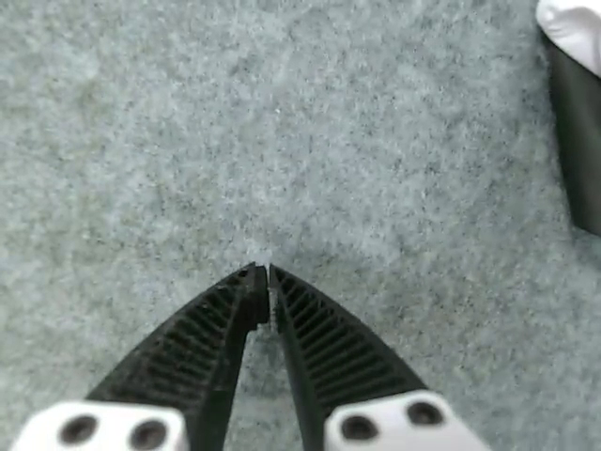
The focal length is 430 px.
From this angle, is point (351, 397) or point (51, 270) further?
point (51, 270)

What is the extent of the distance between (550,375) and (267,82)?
14.0 cm

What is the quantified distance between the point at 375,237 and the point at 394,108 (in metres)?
0.044

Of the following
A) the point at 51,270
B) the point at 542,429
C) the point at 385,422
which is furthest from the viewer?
the point at 542,429

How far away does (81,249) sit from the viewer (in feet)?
0.424

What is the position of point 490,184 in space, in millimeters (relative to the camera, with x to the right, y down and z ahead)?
(68, -12, 148)

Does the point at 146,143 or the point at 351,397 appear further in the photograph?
the point at 146,143

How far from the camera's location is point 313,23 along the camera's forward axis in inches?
5.51

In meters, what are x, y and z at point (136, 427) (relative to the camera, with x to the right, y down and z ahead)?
(-0.025, 0.033, 0.069)

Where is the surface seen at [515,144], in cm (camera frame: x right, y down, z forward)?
(7.7, -2.7, 15.0)

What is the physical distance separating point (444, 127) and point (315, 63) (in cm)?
4.9

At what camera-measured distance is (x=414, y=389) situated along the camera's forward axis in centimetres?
8.3

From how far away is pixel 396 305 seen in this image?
143 mm

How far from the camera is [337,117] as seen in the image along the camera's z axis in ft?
0.461

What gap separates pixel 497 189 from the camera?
14.8cm

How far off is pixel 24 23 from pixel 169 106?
0.049 meters

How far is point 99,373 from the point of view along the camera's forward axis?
5.10 inches

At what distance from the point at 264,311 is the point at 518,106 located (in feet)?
0.370

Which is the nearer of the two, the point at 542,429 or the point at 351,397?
the point at 351,397

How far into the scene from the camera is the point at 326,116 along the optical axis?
140 mm

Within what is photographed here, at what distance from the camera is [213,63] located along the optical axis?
13.5cm

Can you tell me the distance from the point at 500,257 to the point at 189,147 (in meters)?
0.111

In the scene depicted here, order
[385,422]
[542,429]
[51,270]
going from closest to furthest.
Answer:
1. [385,422]
2. [51,270]
3. [542,429]
